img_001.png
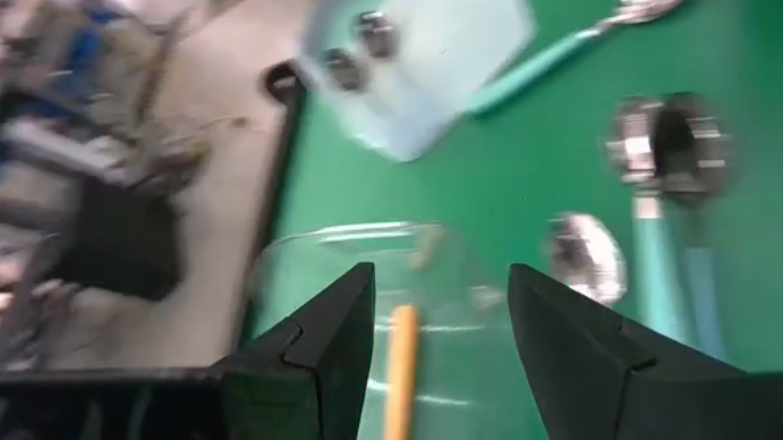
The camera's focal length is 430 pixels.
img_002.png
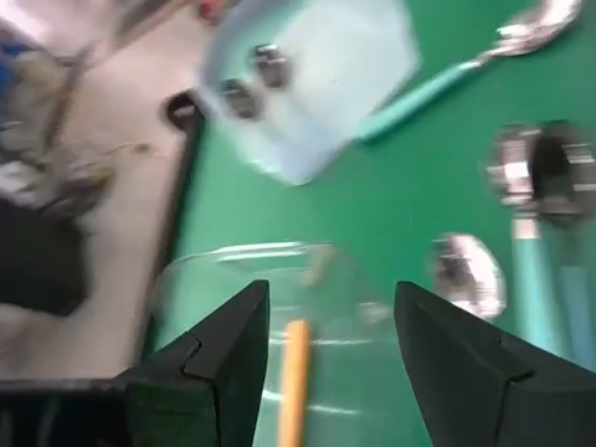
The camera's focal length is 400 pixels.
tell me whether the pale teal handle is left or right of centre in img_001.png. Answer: right
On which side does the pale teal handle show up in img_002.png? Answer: right
